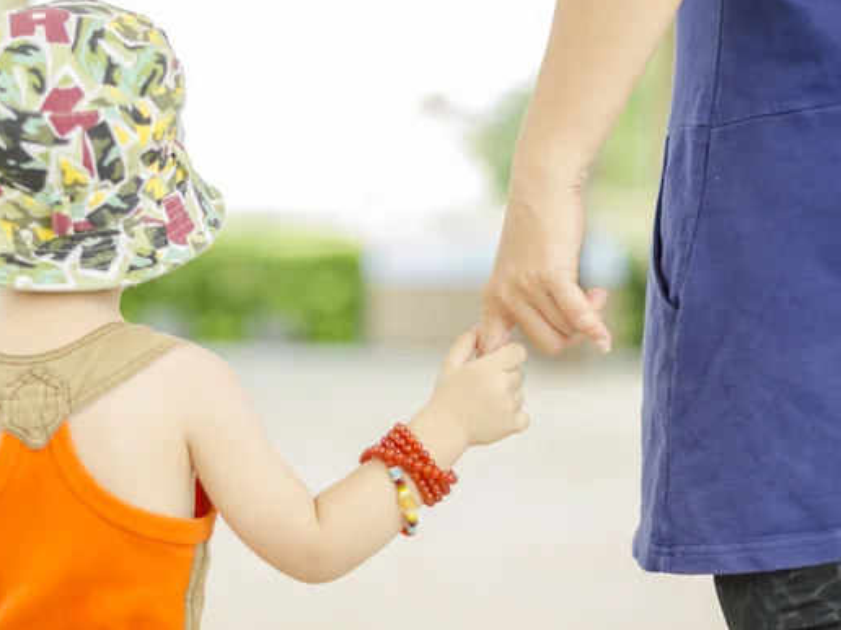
[request] how far away is the beige shoulder strap from the camera in this shot
Give it in m.
[reply] ~1.44 m
[request] Check whether the distance from the camera to the red beaded bracelet is below 4 m.
[reply] Yes
[request] From where this photo was taken, how far away is the bucket hat @ <61, 153> (m)?
[reply] ~1.43 m
[request] the depth at the point at <709, 98> (m)?
[reply] ~1.39 m
[request] How far away does the point at <634, 39> sit from the point where this was shot (m)?
[reply] ~1.37 m
[request] Compute the norm of the vector from the bucket hat @ <61, 153> to the beige shoulder strap @ <41, 378>. Give it in m.
[reply] ~0.16 m
[request] What's the distance to the point at <57, 72> from the camera position (m)?
[reply] ~1.43 m
